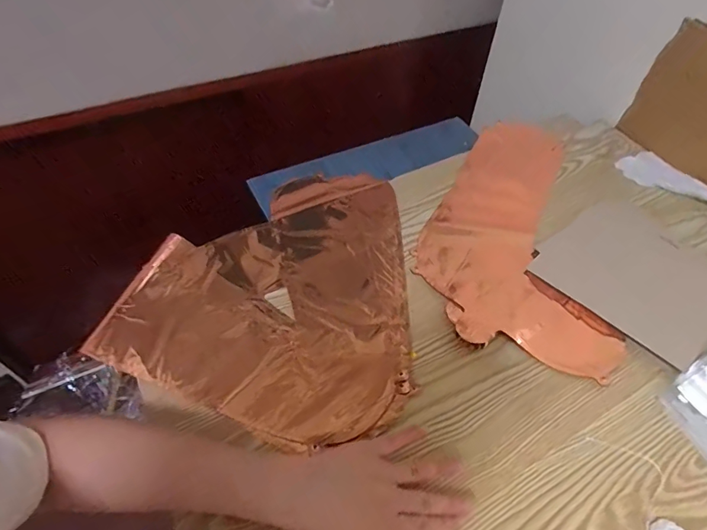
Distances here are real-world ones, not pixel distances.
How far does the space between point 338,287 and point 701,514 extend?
40.5cm

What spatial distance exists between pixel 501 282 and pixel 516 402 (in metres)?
0.148

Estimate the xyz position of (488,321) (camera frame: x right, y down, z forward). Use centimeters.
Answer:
(15.2, 6.4, 49.2)

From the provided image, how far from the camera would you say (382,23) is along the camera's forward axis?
3.903 feet

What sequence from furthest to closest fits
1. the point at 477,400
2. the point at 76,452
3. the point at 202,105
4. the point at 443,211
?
the point at 202,105
the point at 443,211
the point at 477,400
the point at 76,452

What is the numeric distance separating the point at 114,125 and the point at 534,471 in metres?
0.894

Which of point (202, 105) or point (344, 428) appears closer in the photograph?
point (344, 428)

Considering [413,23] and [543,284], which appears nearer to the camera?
[543,284]

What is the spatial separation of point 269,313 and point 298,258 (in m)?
0.092

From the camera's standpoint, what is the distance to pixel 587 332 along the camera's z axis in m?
0.496

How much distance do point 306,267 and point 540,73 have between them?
880mm

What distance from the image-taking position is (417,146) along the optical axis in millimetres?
755

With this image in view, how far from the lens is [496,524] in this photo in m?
0.373

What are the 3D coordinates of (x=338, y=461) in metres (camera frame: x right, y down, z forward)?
(-0.013, 0.166, 0.369)

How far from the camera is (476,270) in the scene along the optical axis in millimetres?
543

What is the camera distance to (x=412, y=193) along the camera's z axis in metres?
0.637

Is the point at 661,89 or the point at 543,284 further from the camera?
the point at 661,89

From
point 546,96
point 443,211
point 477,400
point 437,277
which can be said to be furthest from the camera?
point 546,96

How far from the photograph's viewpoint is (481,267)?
0.548 metres

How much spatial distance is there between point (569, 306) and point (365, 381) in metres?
0.267

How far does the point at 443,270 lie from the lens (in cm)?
54.2

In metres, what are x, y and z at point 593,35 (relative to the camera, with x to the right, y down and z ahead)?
(0.561, -0.536, 1.017)

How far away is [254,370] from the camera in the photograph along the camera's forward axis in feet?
1.472
